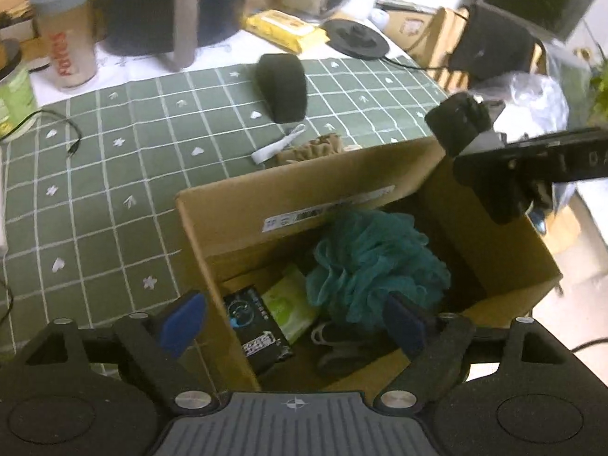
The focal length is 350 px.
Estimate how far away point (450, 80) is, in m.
0.775
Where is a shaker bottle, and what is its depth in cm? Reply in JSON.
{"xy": [64, 32], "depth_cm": 33.2}
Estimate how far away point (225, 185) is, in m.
0.203
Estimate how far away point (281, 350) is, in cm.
26.0
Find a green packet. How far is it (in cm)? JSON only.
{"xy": [291, 308], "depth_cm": 31.1}
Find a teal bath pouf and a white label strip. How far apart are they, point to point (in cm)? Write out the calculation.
Teal bath pouf: pixel (373, 261), depth ~ 26.0 cm
White label strip: pixel (331, 207), depth ~ 28.1 cm
Gap across the image ~ 5.1 cm
Depth gap = 28.1 - 26.0 = 2.1 cm
Total distance = sqrt(gap across the image**2 + depth gap**2) = sqrt(5.1**2 + 2.1**2) = 5.5 cm
